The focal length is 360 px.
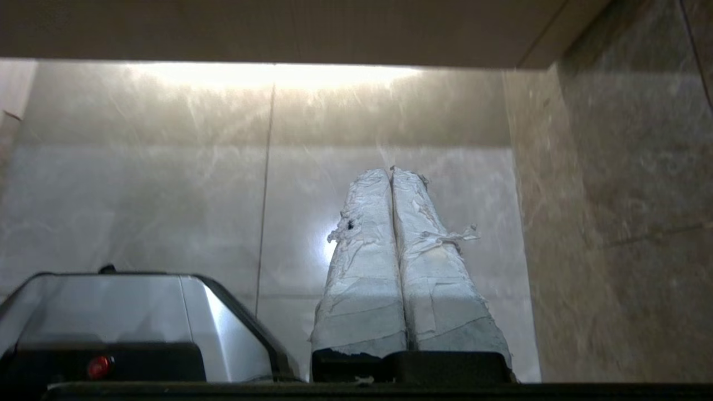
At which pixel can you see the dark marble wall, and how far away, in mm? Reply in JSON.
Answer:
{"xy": [613, 195], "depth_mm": 514}

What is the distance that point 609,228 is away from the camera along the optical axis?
522mm

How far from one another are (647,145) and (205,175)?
2.574 feet

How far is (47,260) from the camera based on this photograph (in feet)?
2.36

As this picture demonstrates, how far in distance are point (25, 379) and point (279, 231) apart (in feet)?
1.42

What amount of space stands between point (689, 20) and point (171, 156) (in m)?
0.89

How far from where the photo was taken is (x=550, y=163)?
2.194ft

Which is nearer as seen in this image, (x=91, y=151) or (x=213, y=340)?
(x=213, y=340)

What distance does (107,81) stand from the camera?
33.08 inches

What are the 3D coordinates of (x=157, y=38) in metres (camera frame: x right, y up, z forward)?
(-0.318, 0.259, 0.564)

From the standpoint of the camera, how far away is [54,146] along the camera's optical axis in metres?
0.79

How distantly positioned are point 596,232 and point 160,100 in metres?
0.93

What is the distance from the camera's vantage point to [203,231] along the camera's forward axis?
2.464 feet

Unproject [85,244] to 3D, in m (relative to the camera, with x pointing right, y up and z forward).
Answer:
(-0.566, -0.091, 0.733)

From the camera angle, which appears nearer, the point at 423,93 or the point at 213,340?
the point at 213,340

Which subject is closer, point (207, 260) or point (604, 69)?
point (604, 69)

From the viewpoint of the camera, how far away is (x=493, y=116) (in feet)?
2.80

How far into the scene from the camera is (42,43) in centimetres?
57.2
